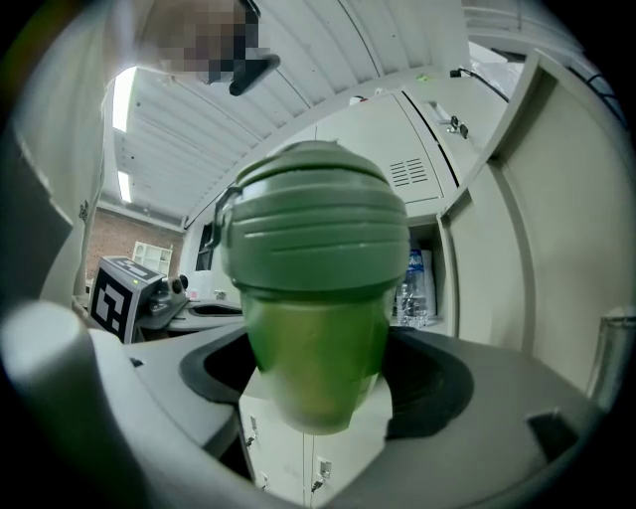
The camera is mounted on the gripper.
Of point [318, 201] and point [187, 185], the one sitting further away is point [187, 185].
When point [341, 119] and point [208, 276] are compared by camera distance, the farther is point [208, 276].
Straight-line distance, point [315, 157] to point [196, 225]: four hundred thirty-seven centimetres.
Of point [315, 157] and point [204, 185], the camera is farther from point [204, 185].
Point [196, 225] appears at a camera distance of three hundred eleven centimetres.
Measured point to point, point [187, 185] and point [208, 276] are two hundred twenty-seven centimetres apart.
